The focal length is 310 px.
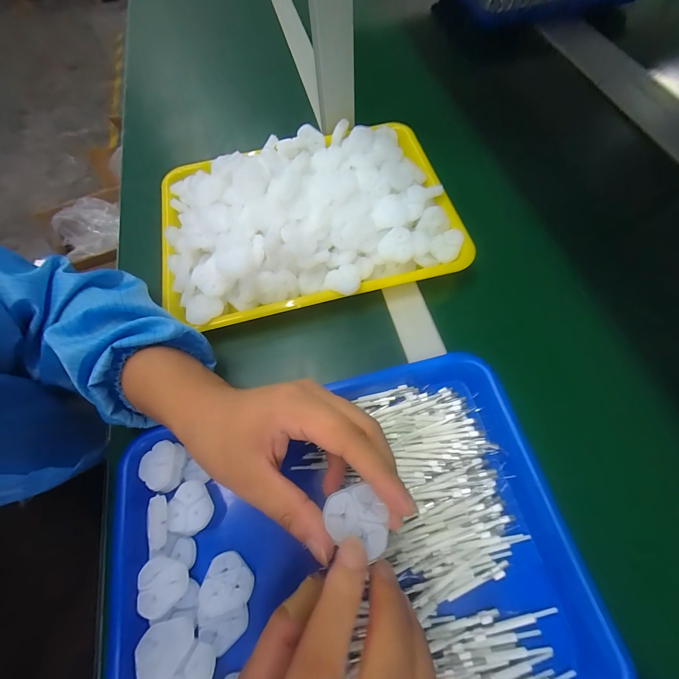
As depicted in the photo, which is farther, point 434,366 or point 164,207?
point 164,207

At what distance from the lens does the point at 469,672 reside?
8.25 inches

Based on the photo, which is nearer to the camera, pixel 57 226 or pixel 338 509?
pixel 338 509

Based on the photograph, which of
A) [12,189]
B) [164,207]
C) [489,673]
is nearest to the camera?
[489,673]

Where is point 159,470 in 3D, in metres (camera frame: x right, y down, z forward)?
(-0.147, 0.107, 0.253)

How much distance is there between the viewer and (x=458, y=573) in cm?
23.2

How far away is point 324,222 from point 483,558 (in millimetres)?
328

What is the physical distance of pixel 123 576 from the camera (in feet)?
0.837

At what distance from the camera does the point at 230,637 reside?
0.224 meters

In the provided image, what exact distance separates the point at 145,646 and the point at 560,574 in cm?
30.1

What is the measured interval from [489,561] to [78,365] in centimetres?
34.2

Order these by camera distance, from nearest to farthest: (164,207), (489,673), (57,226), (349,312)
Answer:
(489,673)
(349,312)
(164,207)
(57,226)

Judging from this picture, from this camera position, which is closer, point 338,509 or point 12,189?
point 338,509

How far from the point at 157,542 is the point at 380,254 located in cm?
31.7

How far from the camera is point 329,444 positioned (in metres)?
0.173

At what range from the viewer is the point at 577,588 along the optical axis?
0.739 ft

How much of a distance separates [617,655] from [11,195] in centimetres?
201.3

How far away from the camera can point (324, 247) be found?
0.332m

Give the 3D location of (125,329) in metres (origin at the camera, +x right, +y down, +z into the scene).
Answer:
(-0.166, -0.008, 0.241)

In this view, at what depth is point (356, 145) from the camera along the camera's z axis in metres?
0.360

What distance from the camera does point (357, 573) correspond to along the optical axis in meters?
0.146

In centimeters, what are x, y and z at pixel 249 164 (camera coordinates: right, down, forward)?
(-10.0, -19.6, 34.6)

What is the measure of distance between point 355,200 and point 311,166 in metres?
0.064
